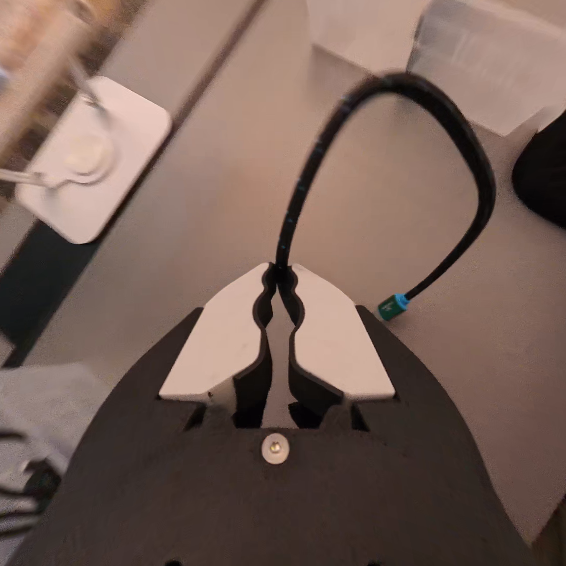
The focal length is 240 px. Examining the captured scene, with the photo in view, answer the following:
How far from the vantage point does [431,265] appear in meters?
0.26

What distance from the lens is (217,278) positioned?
0.30 meters

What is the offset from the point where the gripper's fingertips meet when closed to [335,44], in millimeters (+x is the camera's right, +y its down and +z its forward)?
(66, -289, 151)

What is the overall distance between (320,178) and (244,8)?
0.29 m

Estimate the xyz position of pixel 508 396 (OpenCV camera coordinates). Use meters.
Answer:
(0.224, 0.113, 0.236)

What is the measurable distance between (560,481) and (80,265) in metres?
0.59

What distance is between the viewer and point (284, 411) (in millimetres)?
268

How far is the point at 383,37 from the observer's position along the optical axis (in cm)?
25.2

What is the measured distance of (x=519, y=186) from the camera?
0.25 metres

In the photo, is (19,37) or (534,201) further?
(534,201)

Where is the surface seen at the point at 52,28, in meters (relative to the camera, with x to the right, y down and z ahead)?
(-0.188, -0.208, 0.194)

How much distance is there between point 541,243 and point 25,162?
699 millimetres

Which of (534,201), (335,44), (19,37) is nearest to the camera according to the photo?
(19,37)

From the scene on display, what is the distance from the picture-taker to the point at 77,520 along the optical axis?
0.04 m

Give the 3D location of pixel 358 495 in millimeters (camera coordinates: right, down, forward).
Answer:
(14, 39, 43)

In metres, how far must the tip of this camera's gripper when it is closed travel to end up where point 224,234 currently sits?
0.18

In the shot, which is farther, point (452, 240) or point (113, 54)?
point (113, 54)

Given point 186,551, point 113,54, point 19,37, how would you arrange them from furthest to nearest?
1. point 113,54
2. point 19,37
3. point 186,551

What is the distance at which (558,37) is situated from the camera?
0.18m

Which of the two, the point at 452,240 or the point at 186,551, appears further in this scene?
the point at 452,240

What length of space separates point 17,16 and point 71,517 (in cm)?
33.3

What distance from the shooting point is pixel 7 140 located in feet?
0.67

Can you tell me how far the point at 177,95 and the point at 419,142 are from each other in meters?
0.34

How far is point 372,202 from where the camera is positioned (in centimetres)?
28.0

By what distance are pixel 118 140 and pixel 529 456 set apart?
0.61 m

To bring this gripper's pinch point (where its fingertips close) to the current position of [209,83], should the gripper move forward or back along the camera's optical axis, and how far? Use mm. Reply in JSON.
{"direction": "forward", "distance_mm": 191}

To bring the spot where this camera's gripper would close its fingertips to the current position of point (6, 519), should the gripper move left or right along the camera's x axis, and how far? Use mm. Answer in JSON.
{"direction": "left", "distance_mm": 304}
